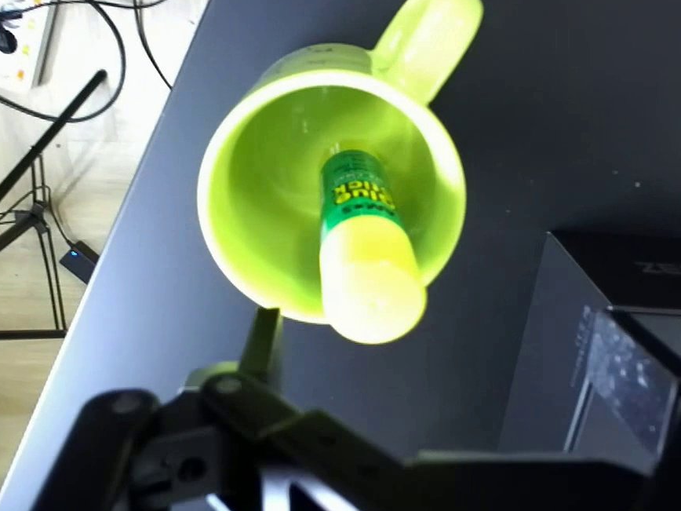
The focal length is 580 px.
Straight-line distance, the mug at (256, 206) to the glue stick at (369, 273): nine centimetres.
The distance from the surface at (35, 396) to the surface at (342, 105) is one hundred thirty centimetres.
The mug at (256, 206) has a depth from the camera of twenty-four centimetres.
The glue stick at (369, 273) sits seventeen centimetres from the camera.
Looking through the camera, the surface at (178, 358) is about thirty-three centimetres away.
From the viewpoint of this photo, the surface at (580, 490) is nine centimetres away.
